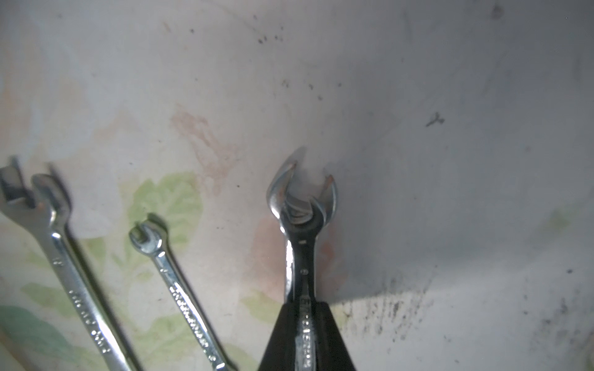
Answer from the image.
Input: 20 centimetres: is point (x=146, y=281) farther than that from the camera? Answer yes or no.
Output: No
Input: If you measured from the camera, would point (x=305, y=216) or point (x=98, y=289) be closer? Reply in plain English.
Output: In this photo, of point (x=305, y=216) and point (x=98, y=289), the one closer to the camera is point (x=305, y=216).
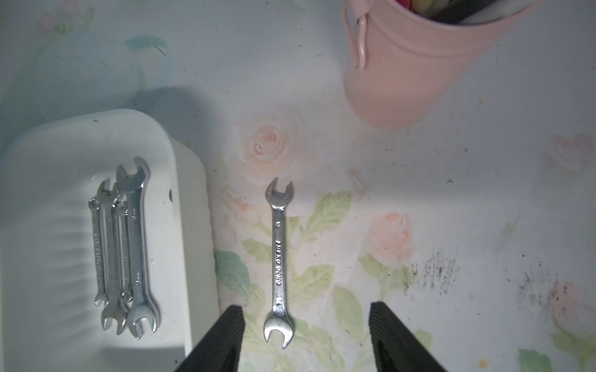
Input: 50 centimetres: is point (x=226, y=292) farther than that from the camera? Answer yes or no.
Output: No
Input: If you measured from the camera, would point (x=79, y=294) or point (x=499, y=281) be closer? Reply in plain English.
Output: In this photo, of point (x=79, y=294) and point (x=499, y=281), the one closer to the camera is point (x=499, y=281).
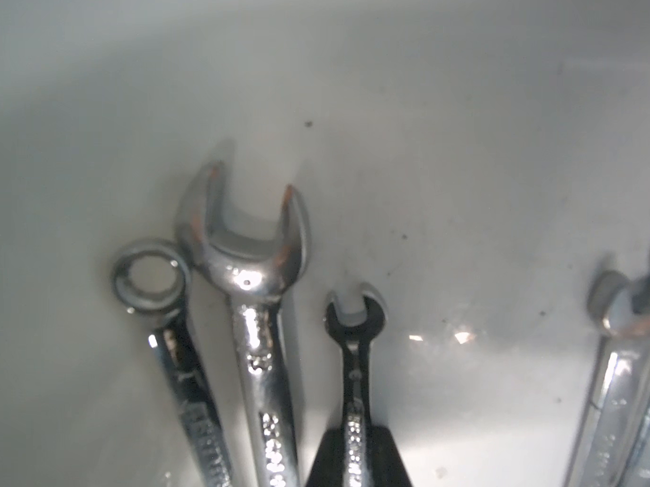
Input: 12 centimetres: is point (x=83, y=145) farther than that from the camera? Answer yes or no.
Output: No
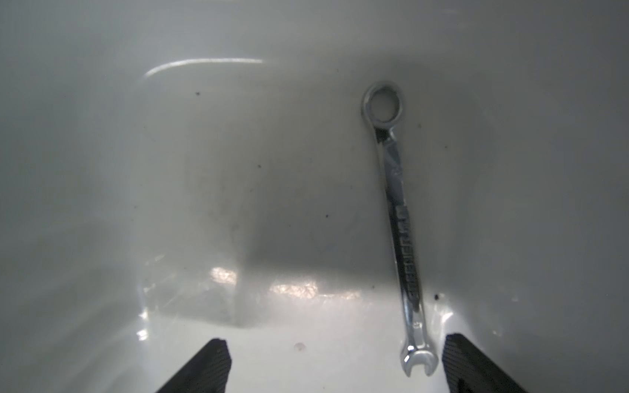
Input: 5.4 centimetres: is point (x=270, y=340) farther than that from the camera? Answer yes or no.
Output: Yes
